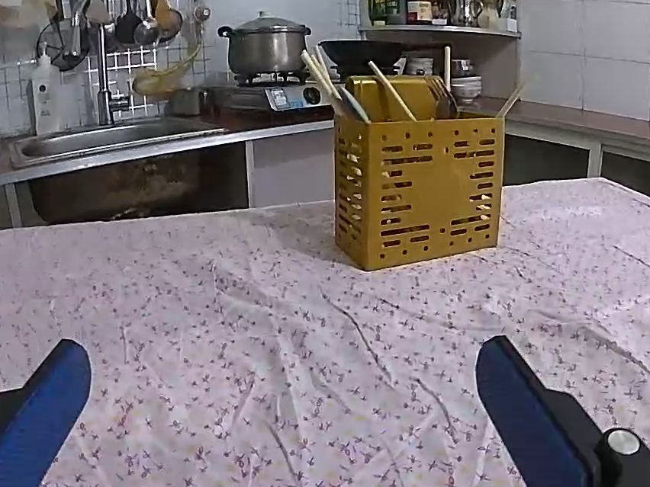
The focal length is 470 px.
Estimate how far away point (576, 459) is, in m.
0.060
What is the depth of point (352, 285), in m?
0.373
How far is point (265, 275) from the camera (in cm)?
40.9
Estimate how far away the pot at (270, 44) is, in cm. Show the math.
Real span ~ 23.8 cm
Edge pixels: (228, 46), (305, 39)
Span in pixels = sqrt((305 - 228)**2 + (46 - 39)**2) = 77 px
Depth = focal length * real span / span in pixels = 470 * 23.8 / 77 = 145.3 cm
